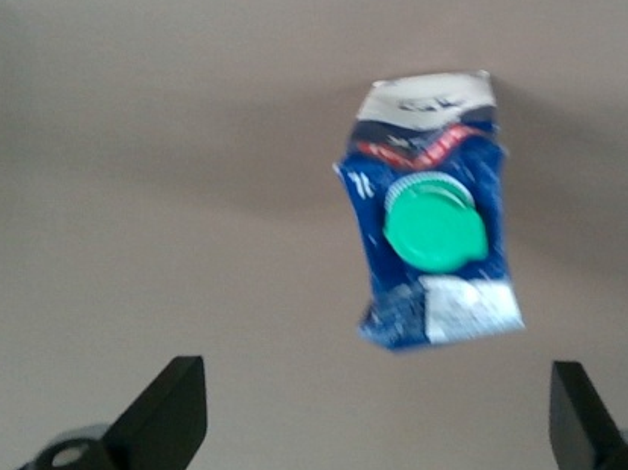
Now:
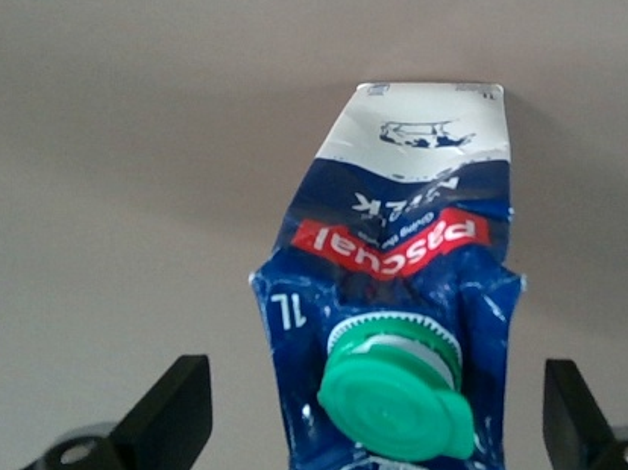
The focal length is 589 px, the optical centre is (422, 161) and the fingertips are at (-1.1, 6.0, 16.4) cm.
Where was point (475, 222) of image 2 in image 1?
[473, 129]
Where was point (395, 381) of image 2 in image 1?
[433, 208]
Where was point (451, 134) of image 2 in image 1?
[451, 100]
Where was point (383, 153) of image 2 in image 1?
[402, 116]
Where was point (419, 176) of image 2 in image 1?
[431, 126]
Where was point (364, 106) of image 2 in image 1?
[383, 92]
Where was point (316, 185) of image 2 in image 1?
[361, 131]
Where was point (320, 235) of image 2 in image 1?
[371, 146]
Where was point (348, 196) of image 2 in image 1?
[384, 136]
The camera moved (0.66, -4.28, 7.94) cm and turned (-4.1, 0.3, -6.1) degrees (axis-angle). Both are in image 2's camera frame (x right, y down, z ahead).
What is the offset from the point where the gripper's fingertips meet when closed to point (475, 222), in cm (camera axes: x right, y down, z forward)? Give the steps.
In image 1: (473, 129)
Lens distortion: small
With the camera's turn undone = (473, 129) rotated by (4.1, -0.3, 6.1) degrees = (476, 92)
Shift in y = 92 − 222 = -130 px
Pixels from centre = 92 − 161 = -69 px
Depth = (focal length × move down − pixels from centre × move ahead) / shift = (589 × (-4.28) − (-69) × 7.94) / (-130) = (-2520.92 − (-547.86)) / (-130) = -1973.06 / (-130) = 15.2 cm
Right of the camera = (x − centre x) × depth / focal length = (475 − 422) × 15.2 / 589 = 1.4 cm
Down from the camera = (y − centre y) × depth / focal length = (222 − 161) × 15.2 / 589 = 1.6 cm
From the fingertips = (right, down, depth) − fingertips = (1.4, 1.6, 15.2) − (-1.1, 6.0, 16.4) = (2.5, -4.4, -1.2) cm
Between the fingers? no
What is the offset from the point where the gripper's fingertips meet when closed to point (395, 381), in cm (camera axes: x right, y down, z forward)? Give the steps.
In image 1: (433, 208)
Lens distortion: small
With the camera's turn undone = (433, 208) rotated by (4.1, -0.3, 6.1) degrees = (427, 167)
Shift in y = 167 − 381 = -214 px
Pixels from centre = 167 − 161 = 6 px
Depth = (focal length × move down − pixels from centre × move ahead) / shift = (589 × (-4.28) − 6 × 7.94) / (-214) = (-2520.92 − 47.64) / (-214) = -2568.56 / (-214) = 12.0 cm
Right of the camera = (x − centre x) × depth / focal length = (395 − 422) × 12.0 / 589 = -0.6 cm
Down from the camera = (y − centre y) × depth / focal length = (381 − 161) × 12.0 / 589 = 4.5 cm
From the fingertips = (right, down, depth) − fingertips = (-0.6, 4.5, 12.0) − (-1.1, 6.0, 16.4) = (0.5, -1.5, -4.4) cm
Between the fingers? no
